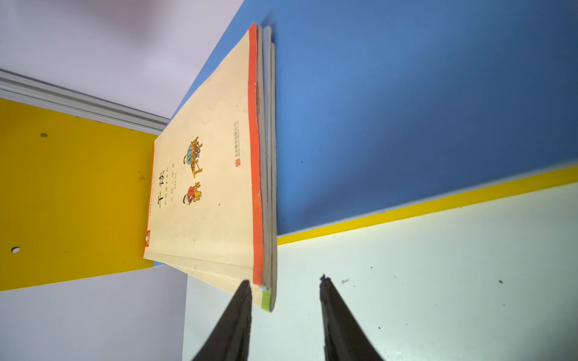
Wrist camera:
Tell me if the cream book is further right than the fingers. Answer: no
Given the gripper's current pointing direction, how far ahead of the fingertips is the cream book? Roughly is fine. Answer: 6 centimetres
